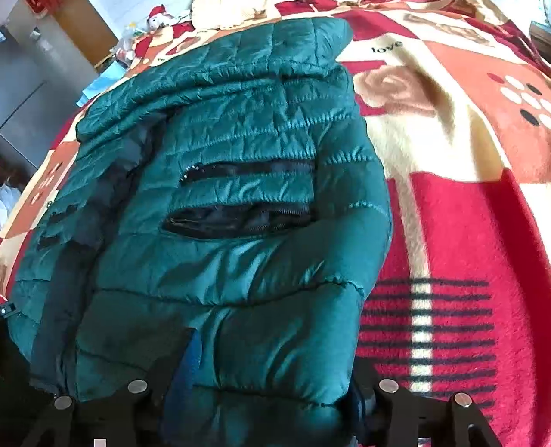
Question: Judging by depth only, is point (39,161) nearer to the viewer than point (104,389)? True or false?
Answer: False.

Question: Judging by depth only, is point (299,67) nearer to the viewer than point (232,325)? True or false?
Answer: False.

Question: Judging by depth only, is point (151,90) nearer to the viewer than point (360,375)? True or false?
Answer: False.

